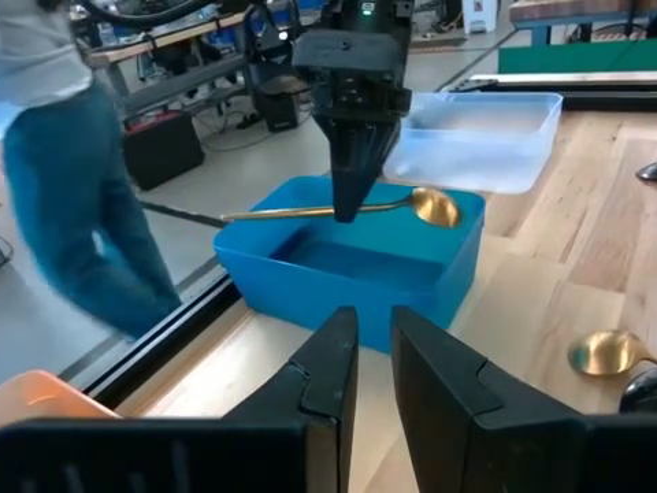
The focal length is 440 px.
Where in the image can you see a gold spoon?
[435,208]

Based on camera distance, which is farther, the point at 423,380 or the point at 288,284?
the point at 288,284

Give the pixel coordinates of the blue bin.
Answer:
(353,269)

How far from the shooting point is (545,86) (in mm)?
668

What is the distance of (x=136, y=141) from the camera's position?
2.870 metres

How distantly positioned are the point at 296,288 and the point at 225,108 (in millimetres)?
4145

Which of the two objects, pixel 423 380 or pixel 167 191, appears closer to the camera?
pixel 423 380

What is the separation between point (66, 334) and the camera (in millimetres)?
1825

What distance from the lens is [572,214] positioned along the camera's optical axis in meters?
0.404

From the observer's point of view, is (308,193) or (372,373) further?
(308,193)

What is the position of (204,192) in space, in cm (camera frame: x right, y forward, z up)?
(-77.7, 280.1, 33.9)

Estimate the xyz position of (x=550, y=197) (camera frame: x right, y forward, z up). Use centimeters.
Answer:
(22.1, 43.6, 4.8)

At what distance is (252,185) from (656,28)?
2049 millimetres

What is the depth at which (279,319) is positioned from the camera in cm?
35.8

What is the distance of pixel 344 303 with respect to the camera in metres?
0.291

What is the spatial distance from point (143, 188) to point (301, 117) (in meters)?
1.416

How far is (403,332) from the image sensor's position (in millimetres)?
88

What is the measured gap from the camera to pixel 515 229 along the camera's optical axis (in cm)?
40.3

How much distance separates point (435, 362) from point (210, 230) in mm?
2360
